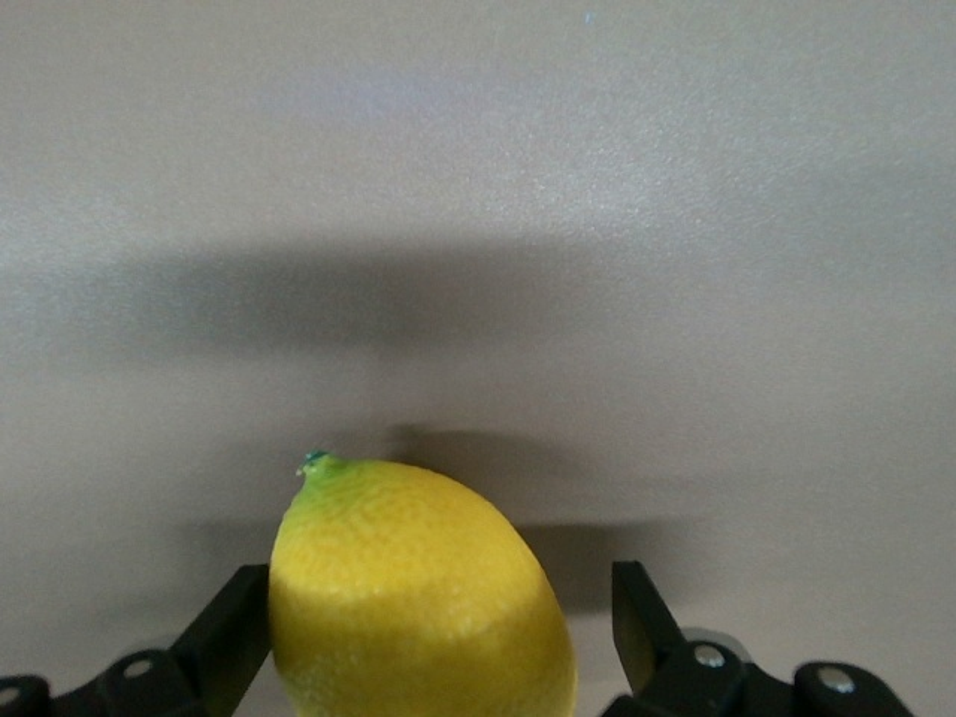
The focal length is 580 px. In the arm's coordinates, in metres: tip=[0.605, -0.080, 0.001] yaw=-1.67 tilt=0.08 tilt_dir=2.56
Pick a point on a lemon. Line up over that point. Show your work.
Lemon: pixel (411, 590)
Going straight down, the gripper lands at: (443, 571)
Error right in the image ≈ -0.002 m
Error up in the image ≈ 0.021 m (measured in the arm's xy plane; from this camera angle, the point appears below the landing spot)
Image right, in the arm's axes = (cos(yaw), sin(yaw)) = (cos(-1.67), sin(-1.67)) = (-0.099, -0.995)
Image up, in the arm's axes = (-sin(yaw), cos(yaw)) = (0.995, -0.099)
Move = error right × image right + error up × image up = -0.002 × (-0.099, -0.995) + 0.021 × (0.995, -0.099) = (0.021, 0.000) m
Goal = tip + move = (0.605, -0.080) + (0.021, 0.000) = (0.626, -0.080) m
Length of the move = √(0.021² + 0.000²) = 0.021 m
Lined up before moving (within 0.02 m)? 0.021 ≥ 0.02, so no
